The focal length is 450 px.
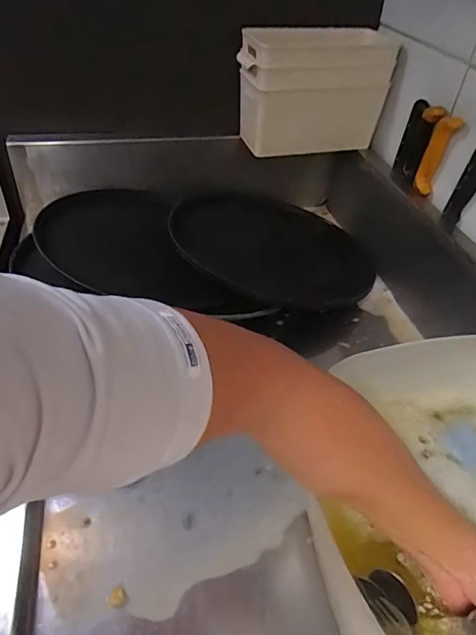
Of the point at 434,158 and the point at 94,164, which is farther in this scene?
the point at 94,164

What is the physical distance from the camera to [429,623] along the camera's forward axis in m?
0.38

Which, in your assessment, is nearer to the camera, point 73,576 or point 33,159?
point 73,576

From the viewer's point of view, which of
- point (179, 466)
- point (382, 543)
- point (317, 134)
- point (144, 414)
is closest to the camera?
point (144, 414)

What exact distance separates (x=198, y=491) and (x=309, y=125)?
0.64 m

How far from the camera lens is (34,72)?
0.59 metres

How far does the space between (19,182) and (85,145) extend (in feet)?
0.53

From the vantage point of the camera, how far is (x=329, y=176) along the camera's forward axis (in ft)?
3.15

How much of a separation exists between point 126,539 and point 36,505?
102mm

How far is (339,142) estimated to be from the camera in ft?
2.79

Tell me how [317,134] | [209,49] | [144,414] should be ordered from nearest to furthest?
[144,414] → [209,49] → [317,134]

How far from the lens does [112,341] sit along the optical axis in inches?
7.82

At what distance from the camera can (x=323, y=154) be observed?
87.8cm

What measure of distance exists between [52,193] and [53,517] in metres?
0.66

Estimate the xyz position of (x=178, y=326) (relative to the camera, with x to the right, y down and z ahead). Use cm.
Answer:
(-3.2, 0.5, 24.1)

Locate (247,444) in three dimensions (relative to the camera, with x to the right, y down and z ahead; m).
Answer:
(0.012, 0.161, 0.568)

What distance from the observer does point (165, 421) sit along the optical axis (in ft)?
0.72

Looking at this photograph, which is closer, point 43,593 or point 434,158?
point 43,593

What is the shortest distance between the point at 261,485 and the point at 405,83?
731mm

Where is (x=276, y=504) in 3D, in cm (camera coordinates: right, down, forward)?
(4.5, 21.9, 52.6)

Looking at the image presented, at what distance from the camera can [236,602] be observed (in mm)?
452

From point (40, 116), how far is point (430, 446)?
0.78 metres

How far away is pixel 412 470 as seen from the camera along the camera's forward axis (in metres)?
0.33
